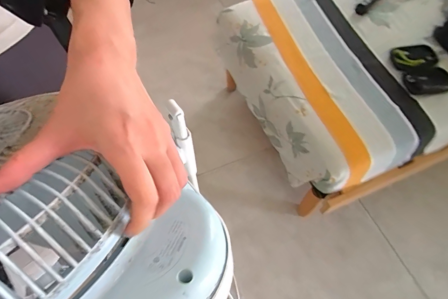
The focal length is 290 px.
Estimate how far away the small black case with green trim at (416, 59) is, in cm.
87.0
